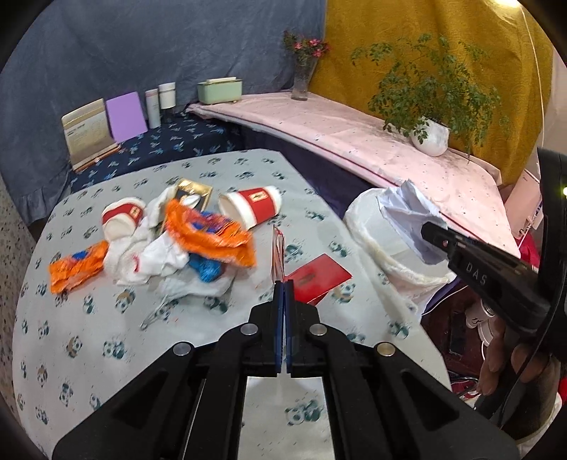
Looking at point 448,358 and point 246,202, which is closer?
point 246,202

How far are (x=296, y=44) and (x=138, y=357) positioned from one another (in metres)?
1.308

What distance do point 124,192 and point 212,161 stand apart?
0.749ft

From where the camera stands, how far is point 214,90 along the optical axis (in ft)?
2.604

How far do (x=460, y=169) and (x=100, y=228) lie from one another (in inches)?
44.89

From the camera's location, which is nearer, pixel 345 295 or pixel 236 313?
pixel 236 313

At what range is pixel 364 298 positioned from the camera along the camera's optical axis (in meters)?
0.263

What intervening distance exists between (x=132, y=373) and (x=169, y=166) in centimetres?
46.8

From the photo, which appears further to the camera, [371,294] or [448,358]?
[448,358]

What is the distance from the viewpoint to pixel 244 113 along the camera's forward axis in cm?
70.5

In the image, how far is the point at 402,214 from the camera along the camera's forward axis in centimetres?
20.6

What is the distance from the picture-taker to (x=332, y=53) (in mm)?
904

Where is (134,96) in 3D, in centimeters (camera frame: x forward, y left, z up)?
(67.3, 68.3, 60.9)

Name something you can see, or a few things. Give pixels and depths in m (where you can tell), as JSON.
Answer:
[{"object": "table", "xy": [106, 326]}, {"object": "orange wrapper", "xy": [209, 237], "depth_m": 0.228}]

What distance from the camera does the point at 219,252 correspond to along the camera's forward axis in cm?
23.3

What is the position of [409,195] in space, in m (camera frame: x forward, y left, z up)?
(0.205, -0.134, 0.037)

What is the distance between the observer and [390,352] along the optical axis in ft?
0.203

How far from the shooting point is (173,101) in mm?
816
